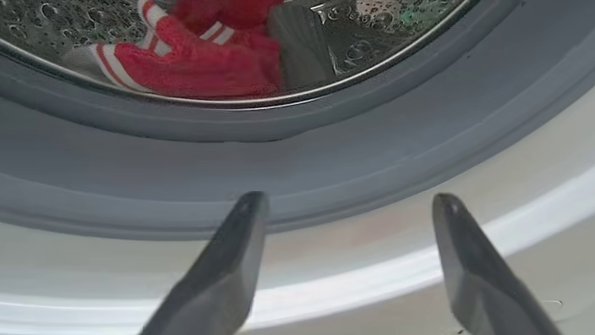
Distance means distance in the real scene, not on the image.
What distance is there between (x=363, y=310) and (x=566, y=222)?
12.3 cm

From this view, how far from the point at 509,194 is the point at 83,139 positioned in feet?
0.663

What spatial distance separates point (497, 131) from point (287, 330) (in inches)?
6.56

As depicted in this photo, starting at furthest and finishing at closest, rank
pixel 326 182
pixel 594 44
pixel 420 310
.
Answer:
pixel 420 310 > pixel 326 182 > pixel 594 44

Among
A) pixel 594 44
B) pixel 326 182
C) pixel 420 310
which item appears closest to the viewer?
pixel 594 44

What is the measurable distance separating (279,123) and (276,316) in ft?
0.367

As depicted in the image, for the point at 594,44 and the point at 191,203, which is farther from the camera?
the point at 191,203

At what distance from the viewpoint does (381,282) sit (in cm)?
24.0

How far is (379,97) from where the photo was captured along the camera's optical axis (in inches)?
7.54

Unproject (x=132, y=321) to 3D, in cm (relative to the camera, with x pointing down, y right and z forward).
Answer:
(7.8, -8.3, 22.9)

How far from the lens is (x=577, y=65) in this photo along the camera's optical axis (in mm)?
129

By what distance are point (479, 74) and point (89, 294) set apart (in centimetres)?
20.3

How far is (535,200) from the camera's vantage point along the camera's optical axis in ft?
0.673

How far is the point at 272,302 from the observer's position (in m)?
0.245

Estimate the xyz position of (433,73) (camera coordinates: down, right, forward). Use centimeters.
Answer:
(-4.1, 6.1, 17.6)

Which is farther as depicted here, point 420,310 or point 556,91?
point 420,310

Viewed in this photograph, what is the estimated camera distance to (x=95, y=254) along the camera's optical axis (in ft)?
0.606

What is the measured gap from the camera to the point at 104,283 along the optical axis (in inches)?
8.13

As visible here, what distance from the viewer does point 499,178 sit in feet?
0.619

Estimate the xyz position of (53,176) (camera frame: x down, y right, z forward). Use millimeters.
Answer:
(3, -95, 176)

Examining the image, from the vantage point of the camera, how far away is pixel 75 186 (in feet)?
0.583

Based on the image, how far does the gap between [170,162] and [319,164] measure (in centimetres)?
6.8
